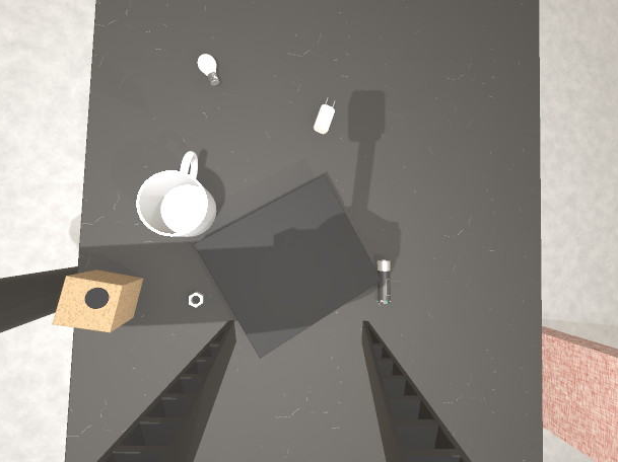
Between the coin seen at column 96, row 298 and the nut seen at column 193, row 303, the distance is 11.9 cm.
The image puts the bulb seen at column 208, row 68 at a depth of 42.8 cm.
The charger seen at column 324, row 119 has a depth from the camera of 45.8 cm.
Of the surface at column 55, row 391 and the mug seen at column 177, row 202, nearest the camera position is the mug seen at column 177, row 202.
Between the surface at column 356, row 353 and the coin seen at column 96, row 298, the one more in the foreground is the coin seen at column 96, row 298.
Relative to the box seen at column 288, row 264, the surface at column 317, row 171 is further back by 6.6 cm.
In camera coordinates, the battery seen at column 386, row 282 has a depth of 47.3 cm.
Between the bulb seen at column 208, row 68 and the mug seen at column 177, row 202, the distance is 20.6 cm.
